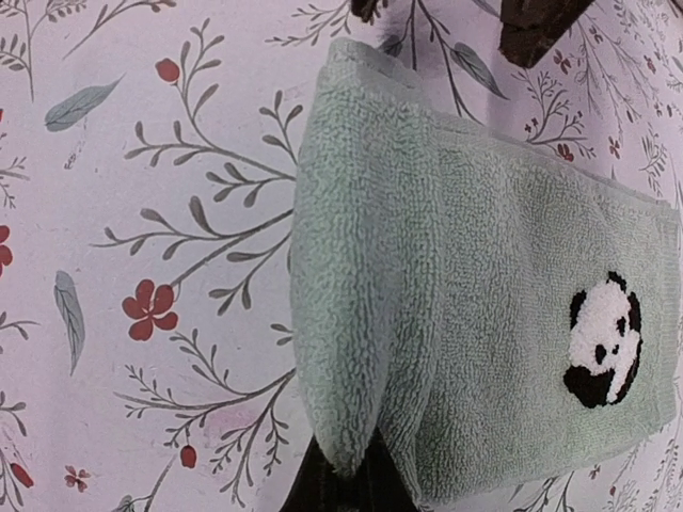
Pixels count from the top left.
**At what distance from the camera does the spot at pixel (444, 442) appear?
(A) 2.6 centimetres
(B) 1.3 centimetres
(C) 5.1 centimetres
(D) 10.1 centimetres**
(D) 10.1 centimetres

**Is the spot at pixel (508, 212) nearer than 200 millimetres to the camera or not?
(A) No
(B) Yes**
(B) Yes

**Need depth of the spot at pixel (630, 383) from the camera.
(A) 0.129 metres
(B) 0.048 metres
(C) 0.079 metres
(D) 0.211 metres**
(A) 0.129 metres

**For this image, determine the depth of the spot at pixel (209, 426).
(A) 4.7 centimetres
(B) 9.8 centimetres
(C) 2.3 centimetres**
(B) 9.8 centimetres

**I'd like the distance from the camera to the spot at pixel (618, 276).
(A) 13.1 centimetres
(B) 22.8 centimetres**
(A) 13.1 centimetres

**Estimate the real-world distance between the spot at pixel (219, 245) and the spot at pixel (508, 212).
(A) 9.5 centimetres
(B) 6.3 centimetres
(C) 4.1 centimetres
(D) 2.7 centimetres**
(A) 9.5 centimetres

